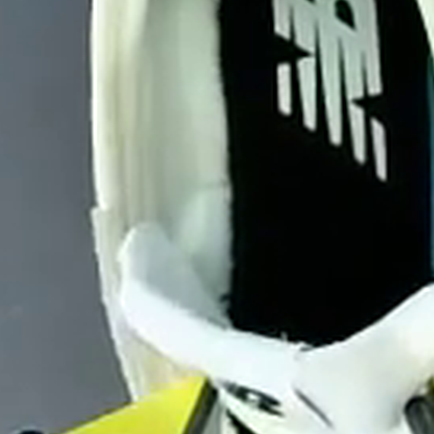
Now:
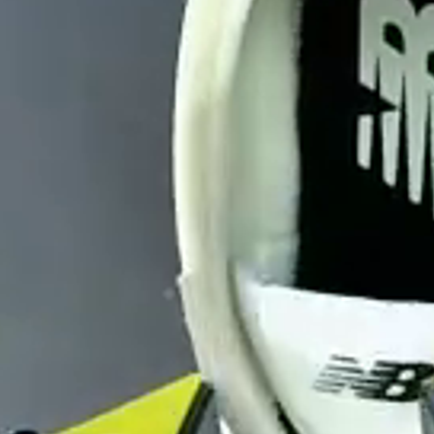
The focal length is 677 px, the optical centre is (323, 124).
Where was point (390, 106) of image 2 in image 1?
[306, 53]
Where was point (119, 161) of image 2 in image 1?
[75, 134]
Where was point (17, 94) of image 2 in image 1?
out of view
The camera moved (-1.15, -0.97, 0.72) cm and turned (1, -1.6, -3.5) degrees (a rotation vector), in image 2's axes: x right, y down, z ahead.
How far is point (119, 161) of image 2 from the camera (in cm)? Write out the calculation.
Same point in image 1: (75, 134)
Lens distortion: too large to triangulate
Estimated depth ≈ 21.0 cm
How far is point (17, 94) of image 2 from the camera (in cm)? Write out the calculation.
Same point in image 1: out of view, so can't triangulate
Estimated depth ≈ 21.1 cm
